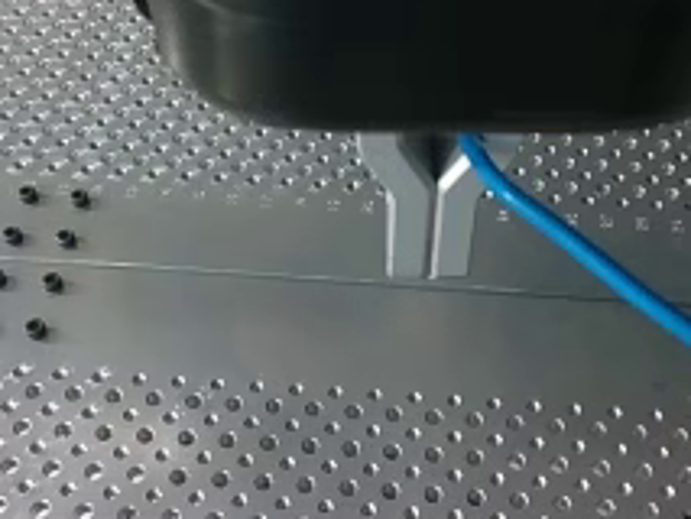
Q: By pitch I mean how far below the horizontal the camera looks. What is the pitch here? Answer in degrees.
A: 53
